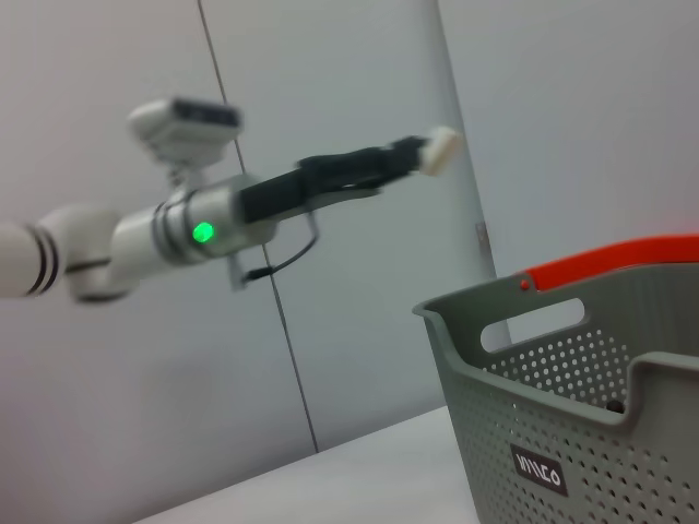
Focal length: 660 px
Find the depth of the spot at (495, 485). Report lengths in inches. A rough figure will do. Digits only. 19
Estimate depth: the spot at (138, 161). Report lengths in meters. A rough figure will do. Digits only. 0.79
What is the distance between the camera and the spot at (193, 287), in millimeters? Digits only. 819
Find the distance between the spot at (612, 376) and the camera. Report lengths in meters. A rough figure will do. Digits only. 0.63
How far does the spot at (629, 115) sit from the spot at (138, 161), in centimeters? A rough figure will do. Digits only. 54
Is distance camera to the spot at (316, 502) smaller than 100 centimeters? yes
